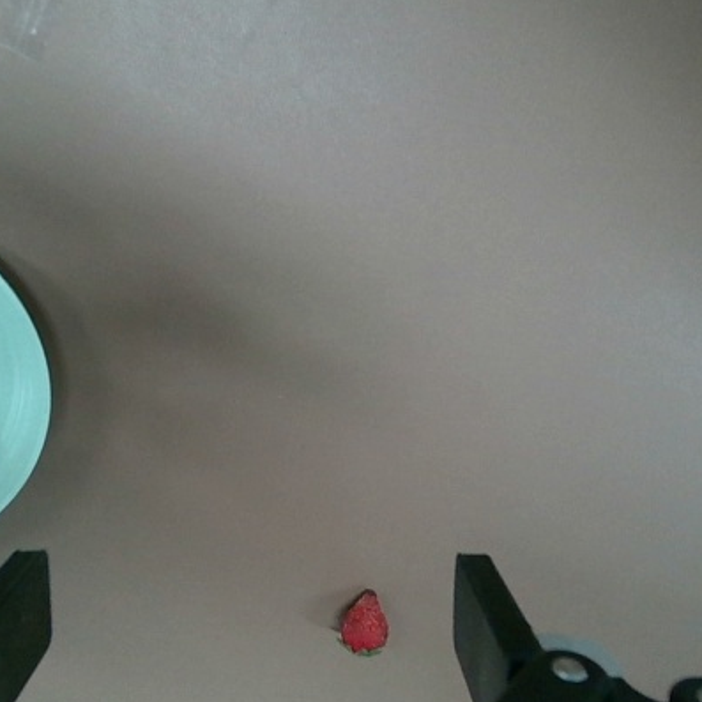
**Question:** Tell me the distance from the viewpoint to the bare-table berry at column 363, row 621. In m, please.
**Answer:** Roughly 0.429 metres from the viewpoint.

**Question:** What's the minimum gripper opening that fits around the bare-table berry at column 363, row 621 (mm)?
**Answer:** I'd put it at 32 millimetres.

